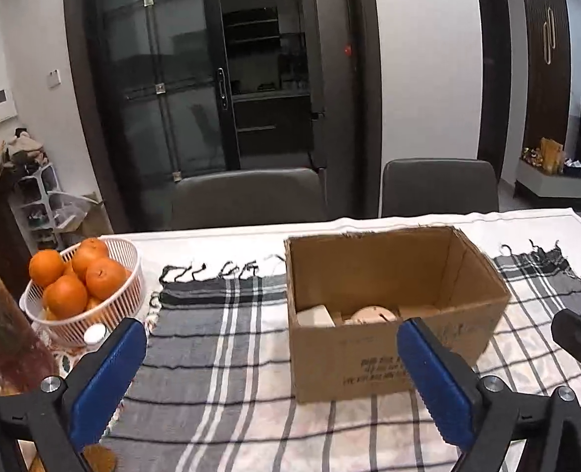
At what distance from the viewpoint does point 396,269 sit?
1.324 feet

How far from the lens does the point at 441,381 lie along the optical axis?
76mm

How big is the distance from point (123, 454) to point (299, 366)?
9.93 inches

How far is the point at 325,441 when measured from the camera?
288mm

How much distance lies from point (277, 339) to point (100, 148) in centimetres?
160.6

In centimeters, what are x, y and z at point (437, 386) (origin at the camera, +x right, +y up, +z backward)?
(4.6, -4.6, -7.8)

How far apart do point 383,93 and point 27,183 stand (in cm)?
198.3

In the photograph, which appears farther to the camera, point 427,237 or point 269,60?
point 269,60

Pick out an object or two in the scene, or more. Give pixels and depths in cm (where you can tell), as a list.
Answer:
- cardboard box (389, 308)
- worktop (254, 431): 30.2 cm

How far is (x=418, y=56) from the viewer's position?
119.2 centimetres

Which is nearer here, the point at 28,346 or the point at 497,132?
the point at 28,346

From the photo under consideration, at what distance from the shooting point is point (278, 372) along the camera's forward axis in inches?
14.84

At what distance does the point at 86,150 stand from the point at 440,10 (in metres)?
2.024

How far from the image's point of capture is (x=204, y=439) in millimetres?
291

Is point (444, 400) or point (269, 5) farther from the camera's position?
point (269, 5)

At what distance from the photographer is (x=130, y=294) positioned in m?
0.451

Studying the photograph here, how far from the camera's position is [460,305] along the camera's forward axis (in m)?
0.365

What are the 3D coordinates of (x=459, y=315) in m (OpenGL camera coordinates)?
(0.162, -0.075, -0.250)
